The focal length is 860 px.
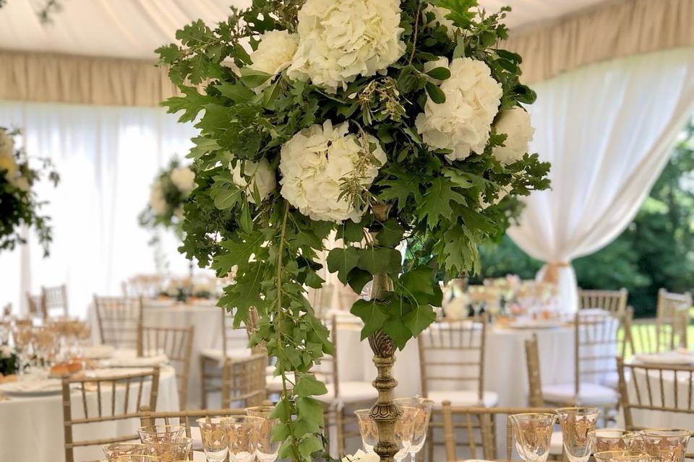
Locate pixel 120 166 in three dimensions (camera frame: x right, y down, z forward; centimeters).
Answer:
(-269, -77, 1022)

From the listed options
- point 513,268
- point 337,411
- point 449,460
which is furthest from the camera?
point 513,268

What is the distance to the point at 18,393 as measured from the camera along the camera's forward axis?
3.71m

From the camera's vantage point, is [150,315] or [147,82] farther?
[147,82]

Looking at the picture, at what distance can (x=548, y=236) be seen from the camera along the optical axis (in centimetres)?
834

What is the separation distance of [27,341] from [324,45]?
11.0 ft

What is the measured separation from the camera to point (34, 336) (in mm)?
4094

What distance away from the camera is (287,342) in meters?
1.21

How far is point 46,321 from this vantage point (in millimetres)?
4961

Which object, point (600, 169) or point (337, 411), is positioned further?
point (600, 169)

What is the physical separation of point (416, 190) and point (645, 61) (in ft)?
22.4

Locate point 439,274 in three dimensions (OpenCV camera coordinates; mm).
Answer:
(152, 71, 1408)

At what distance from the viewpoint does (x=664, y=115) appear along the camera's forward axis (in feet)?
23.9

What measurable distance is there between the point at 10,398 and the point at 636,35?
19.3 feet

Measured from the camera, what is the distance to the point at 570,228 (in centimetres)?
812

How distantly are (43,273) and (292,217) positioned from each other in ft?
30.2

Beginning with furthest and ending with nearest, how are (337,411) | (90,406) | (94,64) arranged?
(94,64) > (337,411) > (90,406)

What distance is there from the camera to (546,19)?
831 centimetres

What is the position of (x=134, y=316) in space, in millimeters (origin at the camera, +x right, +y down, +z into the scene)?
(-1857, 750, 7539)

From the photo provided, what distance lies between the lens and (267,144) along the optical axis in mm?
1262

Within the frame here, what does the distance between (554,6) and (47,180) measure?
580 centimetres

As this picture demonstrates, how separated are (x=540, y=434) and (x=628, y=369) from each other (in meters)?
4.05

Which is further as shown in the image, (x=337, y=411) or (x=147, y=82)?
(x=147, y=82)
